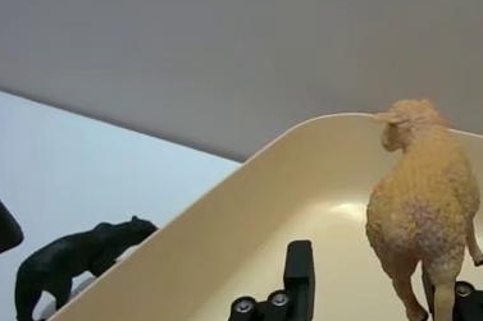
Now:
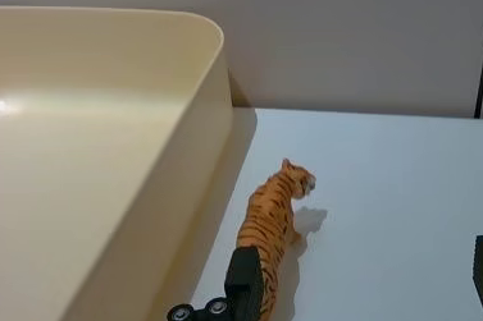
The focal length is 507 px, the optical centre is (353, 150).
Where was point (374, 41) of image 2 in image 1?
out of view
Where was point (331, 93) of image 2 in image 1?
out of view
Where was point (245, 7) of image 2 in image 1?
out of view
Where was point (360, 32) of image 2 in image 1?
out of view
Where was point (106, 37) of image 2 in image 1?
out of view
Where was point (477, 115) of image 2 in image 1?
out of view
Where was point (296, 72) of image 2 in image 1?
out of view
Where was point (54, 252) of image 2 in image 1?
out of view
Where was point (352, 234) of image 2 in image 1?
out of view
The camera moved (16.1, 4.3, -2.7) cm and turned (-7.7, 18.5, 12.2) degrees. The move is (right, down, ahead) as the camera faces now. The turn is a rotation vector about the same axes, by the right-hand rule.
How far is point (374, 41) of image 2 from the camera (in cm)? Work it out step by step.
In image 1: out of view, so can't triangulate
Depth by eye ~ 36.4 cm
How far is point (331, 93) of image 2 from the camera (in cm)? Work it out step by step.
In image 1: out of view, so can't triangulate
Depth by eye ~ 40.4 cm
